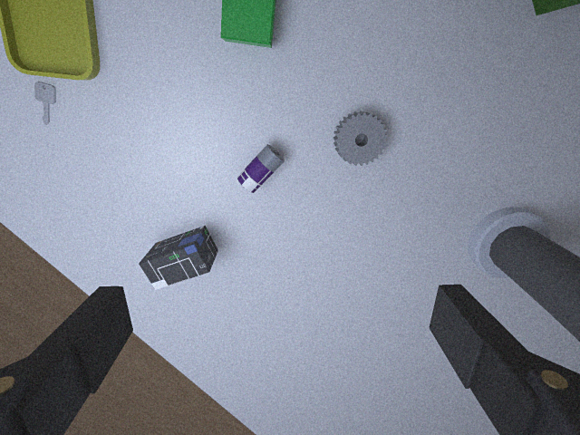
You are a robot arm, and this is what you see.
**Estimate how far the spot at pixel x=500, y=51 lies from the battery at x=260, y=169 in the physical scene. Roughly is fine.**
27 cm

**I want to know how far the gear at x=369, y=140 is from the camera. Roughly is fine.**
About 33 cm.

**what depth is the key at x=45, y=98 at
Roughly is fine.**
Roughly 33 cm.

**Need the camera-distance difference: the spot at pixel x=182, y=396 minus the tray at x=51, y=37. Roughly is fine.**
Around 153 cm, I think.

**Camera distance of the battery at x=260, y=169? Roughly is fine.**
Maybe 33 cm.

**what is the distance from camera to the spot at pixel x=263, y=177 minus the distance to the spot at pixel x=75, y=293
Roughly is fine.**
Looks like -121 cm.

